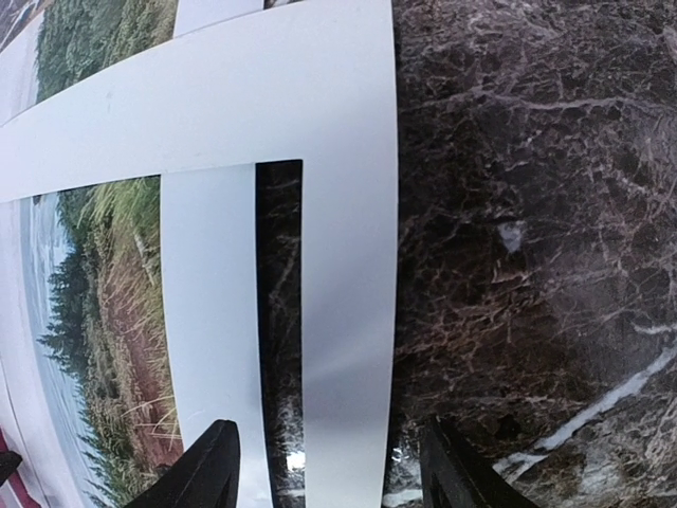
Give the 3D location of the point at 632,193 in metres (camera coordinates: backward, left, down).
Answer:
(-0.072, -0.081, -0.016)

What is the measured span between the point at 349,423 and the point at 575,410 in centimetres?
6.8

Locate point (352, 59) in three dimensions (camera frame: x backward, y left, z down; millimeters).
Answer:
(-92, -7, -55)

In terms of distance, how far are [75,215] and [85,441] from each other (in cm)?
12.5

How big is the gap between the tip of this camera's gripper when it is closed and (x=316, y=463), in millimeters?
20

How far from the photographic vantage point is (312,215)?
0.10 m

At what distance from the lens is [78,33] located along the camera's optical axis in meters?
0.13

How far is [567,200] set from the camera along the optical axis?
79 millimetres

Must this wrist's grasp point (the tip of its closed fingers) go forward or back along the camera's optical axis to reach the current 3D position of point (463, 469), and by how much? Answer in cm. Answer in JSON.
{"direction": "back", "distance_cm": 2.8}

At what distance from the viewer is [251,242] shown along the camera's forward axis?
4.09 inches

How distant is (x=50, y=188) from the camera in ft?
0.46

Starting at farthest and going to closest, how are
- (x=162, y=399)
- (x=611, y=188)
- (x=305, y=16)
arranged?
(x=162, y=399), (x=305, y=16), (x=611, y=188)

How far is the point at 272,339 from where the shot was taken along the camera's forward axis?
107 mm

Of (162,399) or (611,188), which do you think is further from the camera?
(162,399)

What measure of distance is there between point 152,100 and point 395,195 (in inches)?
3.69

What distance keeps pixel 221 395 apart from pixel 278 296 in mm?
41

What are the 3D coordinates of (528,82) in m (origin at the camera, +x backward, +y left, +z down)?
(-0.079, -0.053, -0.046)

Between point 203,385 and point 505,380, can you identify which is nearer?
point 505,380

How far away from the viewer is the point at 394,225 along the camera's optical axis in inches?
3.69

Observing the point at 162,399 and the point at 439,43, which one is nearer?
the point at 439,43

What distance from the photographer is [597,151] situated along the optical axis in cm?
7.5

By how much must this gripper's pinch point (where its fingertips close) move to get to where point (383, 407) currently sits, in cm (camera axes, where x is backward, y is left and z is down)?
(-0.5, -1.5, -0.8)

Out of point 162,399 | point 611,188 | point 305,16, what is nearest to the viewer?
point 611,188

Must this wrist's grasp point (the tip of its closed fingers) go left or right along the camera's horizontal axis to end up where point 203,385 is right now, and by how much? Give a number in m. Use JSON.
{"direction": "left", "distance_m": 0.044}

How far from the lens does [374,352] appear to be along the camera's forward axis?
9.8cm

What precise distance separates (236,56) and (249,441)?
5.04 inches

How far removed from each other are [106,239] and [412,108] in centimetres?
12.1
